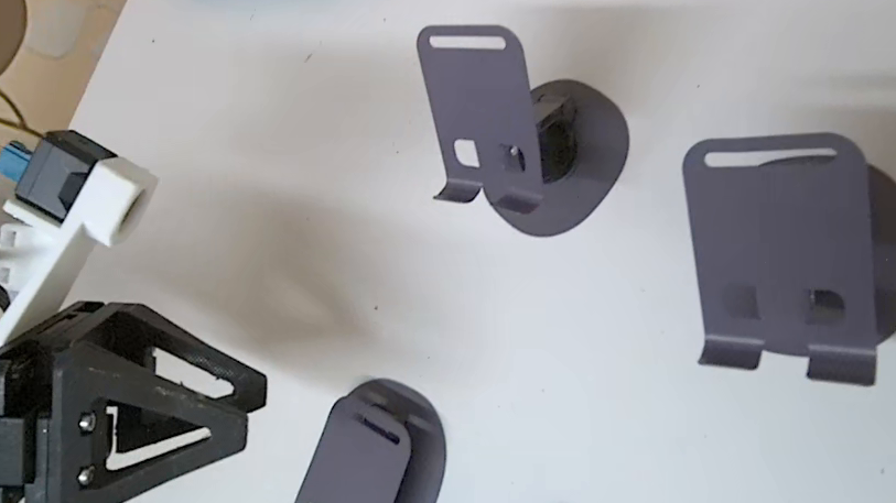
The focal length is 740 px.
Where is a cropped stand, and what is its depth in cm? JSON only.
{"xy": [532, 146], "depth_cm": 34.2}
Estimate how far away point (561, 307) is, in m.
0.368
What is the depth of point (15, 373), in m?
0.311
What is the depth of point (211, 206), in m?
0.562
